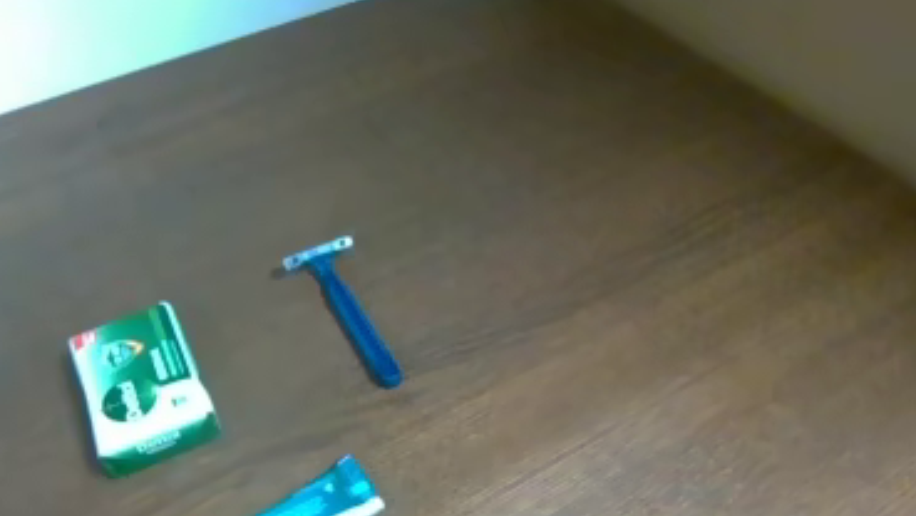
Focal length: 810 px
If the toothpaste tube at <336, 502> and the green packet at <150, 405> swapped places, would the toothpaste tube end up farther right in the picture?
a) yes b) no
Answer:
b
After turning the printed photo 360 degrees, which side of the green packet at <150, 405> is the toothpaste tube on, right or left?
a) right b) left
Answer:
a
